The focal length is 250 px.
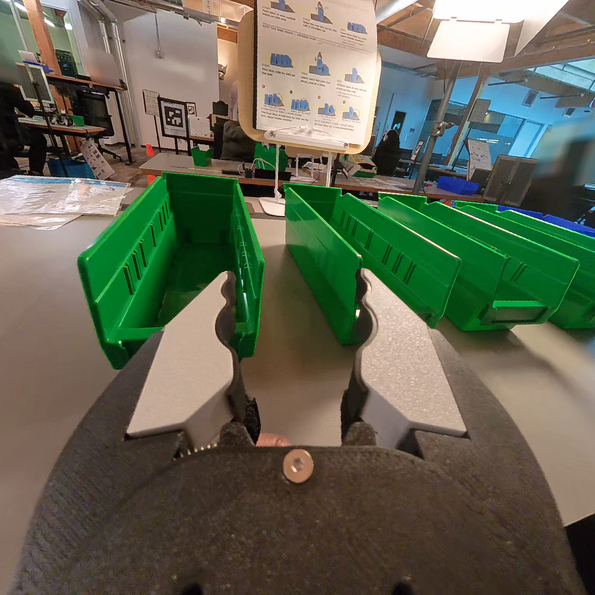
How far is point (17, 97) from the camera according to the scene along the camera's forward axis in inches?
102.41

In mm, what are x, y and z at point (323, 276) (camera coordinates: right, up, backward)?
(30, 24, -281)

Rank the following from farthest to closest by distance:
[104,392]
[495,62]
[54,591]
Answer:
1. [495,62]
2. [104,392]
3. [54,591]

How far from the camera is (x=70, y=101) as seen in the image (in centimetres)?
415.1

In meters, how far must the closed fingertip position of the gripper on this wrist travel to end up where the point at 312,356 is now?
0.116

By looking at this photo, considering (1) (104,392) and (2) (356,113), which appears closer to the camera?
(1) (104,392)

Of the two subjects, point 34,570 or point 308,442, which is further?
point 308,442

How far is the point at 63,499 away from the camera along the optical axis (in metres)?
0.049

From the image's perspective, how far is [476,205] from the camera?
51.1cm

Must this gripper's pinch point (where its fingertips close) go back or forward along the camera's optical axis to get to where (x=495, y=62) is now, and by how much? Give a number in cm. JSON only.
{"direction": "forward", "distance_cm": 46.4}

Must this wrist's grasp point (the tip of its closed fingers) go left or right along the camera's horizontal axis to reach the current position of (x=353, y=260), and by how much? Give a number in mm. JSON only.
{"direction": "right", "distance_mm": 46}

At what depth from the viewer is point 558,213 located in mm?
1752

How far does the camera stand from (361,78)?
0.598 m

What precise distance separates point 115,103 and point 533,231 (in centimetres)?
680.9

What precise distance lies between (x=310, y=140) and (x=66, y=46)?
7.114 metres

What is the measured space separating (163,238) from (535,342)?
473 millimetres

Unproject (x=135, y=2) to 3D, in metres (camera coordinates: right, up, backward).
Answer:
(-3.077, 5.608, -4.753)

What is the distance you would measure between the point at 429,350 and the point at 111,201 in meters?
0.644

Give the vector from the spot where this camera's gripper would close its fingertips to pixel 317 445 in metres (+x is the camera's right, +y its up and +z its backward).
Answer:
(0.014, -0.119, -0.022)

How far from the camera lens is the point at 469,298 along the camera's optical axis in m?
0.289

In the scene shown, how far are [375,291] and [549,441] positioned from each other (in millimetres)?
223

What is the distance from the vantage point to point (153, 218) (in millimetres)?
273

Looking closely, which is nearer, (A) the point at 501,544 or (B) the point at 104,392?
(A) the point at 501,544

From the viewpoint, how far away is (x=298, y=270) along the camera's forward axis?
1.258 ft

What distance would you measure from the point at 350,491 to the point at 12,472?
202mm

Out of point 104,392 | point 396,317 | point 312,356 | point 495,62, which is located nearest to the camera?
point 104,392

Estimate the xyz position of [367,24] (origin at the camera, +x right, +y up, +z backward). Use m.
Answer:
(0.163, 0.639, -0.584)
